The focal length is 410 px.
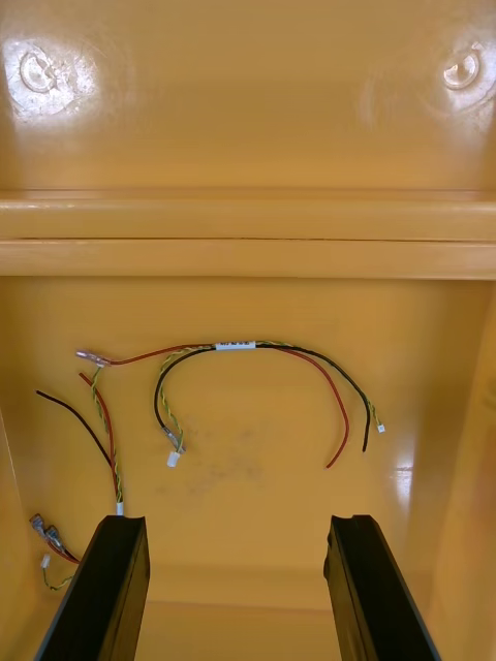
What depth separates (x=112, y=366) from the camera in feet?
0.833

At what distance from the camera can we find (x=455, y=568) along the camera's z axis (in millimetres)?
274

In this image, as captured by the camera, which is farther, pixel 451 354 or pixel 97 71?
pixel 451 354

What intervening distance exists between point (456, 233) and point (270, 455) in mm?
178

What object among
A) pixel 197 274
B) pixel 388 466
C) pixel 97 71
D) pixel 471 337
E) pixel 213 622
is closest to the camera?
pixel 197 274

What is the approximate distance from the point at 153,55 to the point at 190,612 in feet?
1.223

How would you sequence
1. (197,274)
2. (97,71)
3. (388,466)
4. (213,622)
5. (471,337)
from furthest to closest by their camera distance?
(213,622) > (388,466) > (471,337) > (97,71) > (197,274)

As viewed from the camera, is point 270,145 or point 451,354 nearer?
point 270,145

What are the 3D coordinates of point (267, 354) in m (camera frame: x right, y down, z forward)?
(0.017, 0.015, 0.248)

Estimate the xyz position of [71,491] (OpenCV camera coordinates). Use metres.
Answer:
(-0.119, 0.114, 0.287)

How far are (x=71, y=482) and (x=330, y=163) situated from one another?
265 mm

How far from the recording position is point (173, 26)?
195mm

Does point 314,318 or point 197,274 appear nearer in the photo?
point 197,274

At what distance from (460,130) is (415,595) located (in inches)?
12.64

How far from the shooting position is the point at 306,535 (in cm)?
29.2

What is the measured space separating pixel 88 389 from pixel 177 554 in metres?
0.144

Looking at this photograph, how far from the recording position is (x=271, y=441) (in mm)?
268

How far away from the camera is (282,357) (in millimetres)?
248

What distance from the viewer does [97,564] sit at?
9.0 cm

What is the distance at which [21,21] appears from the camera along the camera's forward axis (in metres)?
0.198

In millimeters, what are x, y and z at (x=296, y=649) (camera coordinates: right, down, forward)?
(41, 232, 292)

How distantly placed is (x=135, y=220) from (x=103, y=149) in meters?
0.080

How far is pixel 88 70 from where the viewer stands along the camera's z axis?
20.3 cm
